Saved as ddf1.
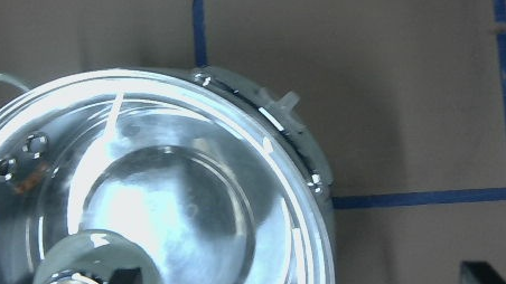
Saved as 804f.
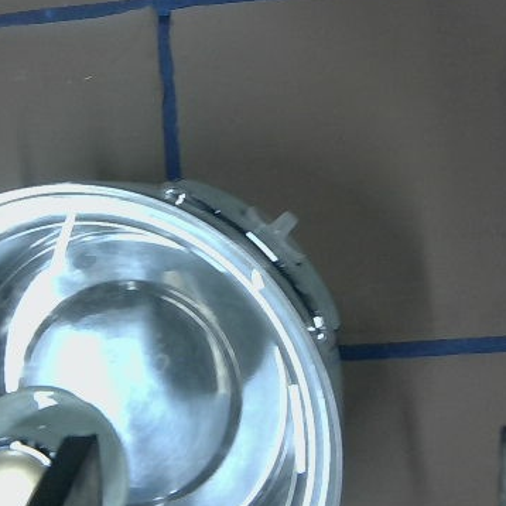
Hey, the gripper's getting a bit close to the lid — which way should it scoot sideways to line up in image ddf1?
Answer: left
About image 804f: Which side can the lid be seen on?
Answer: left
